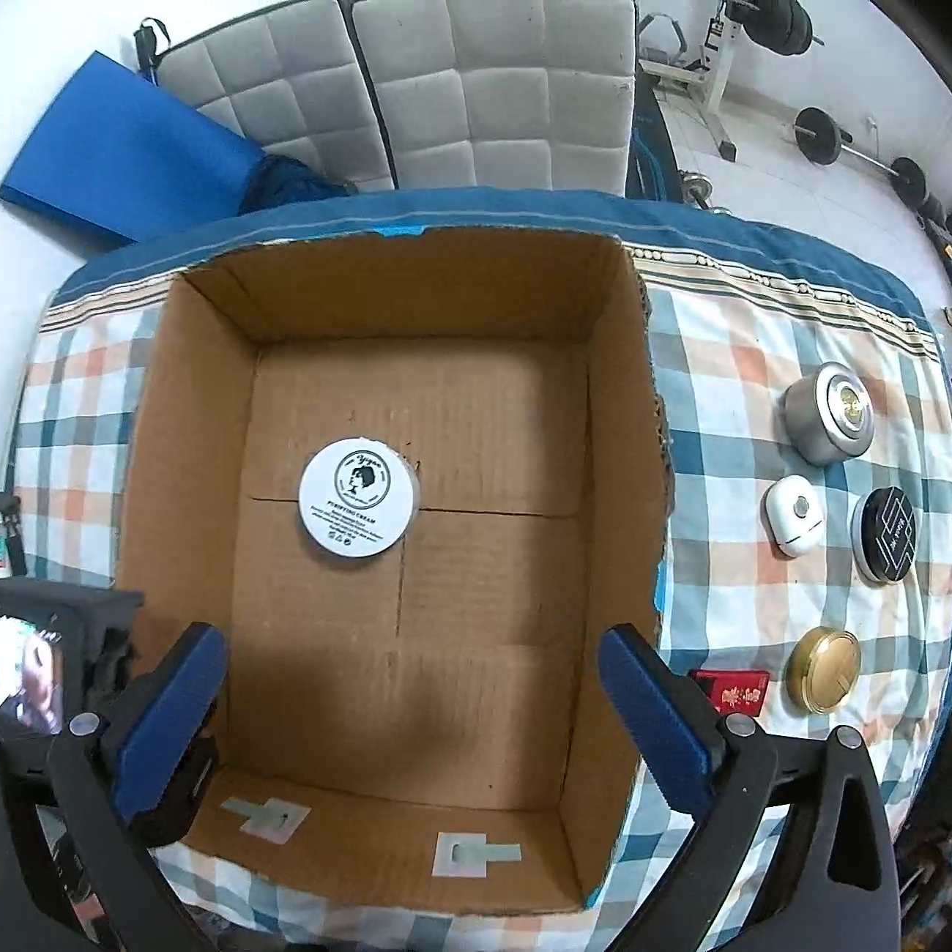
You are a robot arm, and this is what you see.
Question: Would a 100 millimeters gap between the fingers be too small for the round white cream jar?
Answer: no

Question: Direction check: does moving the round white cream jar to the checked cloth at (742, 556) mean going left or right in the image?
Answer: right

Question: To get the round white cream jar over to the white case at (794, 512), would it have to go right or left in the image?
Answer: right

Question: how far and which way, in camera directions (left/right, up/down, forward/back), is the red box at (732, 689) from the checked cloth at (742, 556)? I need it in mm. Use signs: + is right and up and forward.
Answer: -7, -91, -16

